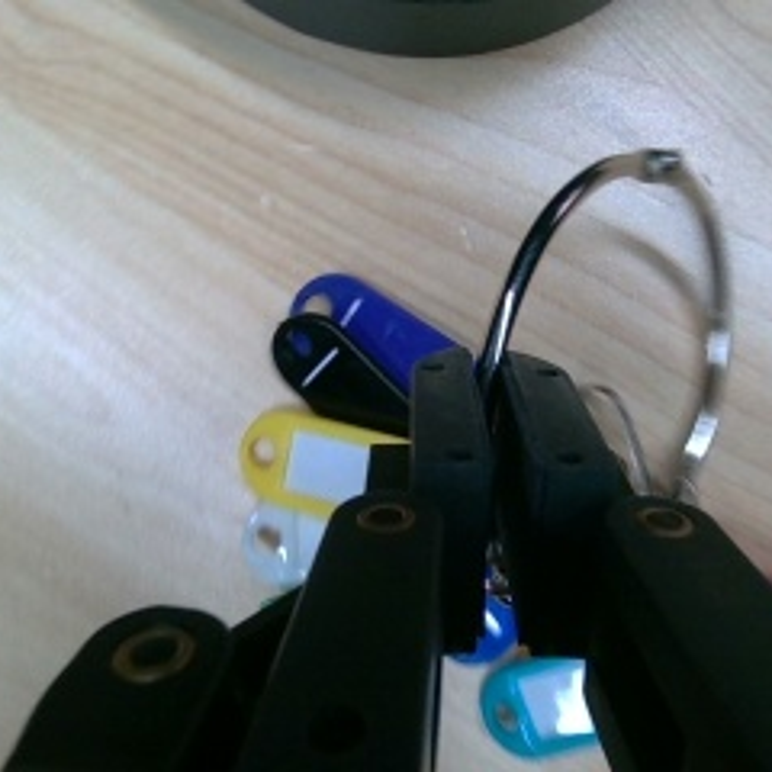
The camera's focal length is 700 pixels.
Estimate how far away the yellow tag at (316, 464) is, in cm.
14.3
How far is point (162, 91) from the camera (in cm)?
15.5
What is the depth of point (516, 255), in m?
0.160
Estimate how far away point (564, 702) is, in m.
0.164
